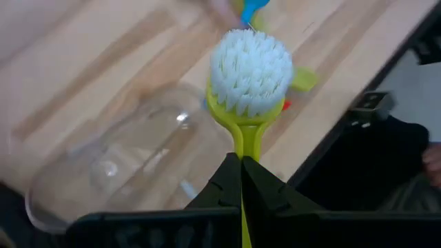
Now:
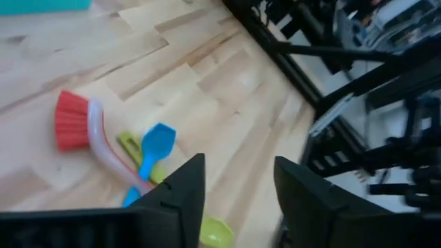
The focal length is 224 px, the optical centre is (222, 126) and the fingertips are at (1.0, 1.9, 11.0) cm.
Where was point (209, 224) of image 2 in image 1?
[299, 73]
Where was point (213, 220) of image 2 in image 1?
[302, 70]
